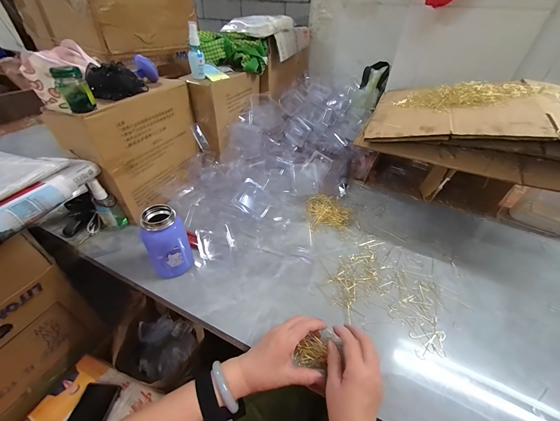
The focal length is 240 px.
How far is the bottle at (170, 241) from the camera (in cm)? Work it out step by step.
Endpoints: (151, 206), (181, 275)
Real size ≈ 14.6 cm
Size in pixels = √((181 - 151)² + (275 - 206)²) = 75 px
Distance = focal length · real size / size in pixels = 240 · 14.6 / 75 = 46.7 cm
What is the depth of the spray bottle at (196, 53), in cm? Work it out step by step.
Endpoints: (190, 21), (200, 80)
Real size ≈ 15.0 cm
Size in pixels = √((200 - 190)² + (80 - 21)²) = 60 px
Distance = focal length · real size / size in pixels = 240 · 15.0 / 60 = 60.0 cm
